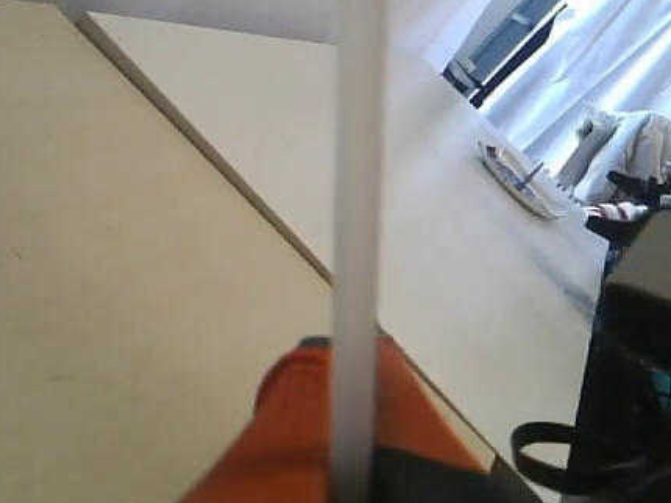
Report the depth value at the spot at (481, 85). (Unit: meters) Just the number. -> 3.195
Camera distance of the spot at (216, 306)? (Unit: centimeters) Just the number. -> 62.8
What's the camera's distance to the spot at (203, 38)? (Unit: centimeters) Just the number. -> 102.0
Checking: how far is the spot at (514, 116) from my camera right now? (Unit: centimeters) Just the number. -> 302.5
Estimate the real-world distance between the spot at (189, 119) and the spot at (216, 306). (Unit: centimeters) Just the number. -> 27.0
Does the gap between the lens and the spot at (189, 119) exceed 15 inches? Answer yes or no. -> yes
